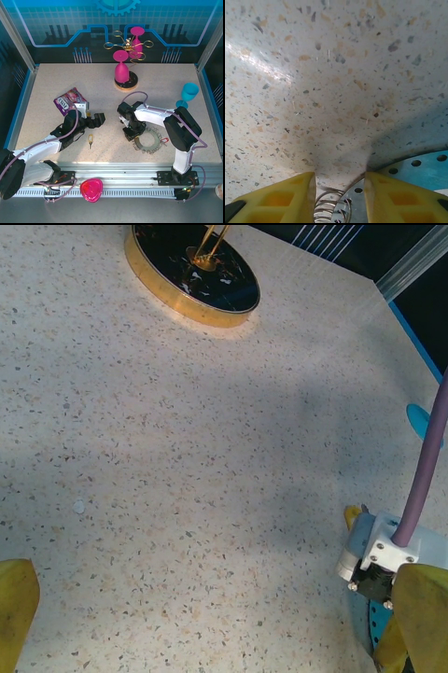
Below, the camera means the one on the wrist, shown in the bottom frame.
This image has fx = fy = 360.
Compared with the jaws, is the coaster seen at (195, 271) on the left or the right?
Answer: left
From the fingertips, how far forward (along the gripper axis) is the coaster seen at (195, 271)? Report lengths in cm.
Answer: 34.1 cm
